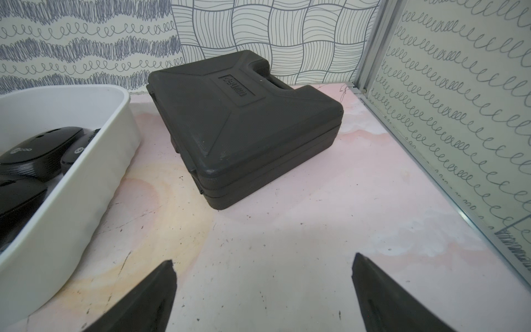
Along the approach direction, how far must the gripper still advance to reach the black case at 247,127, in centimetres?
12.2 cm
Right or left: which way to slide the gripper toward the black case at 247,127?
Left
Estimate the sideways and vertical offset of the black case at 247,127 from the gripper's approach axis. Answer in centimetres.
Left: 1.7 cm; up: 3.3 cm
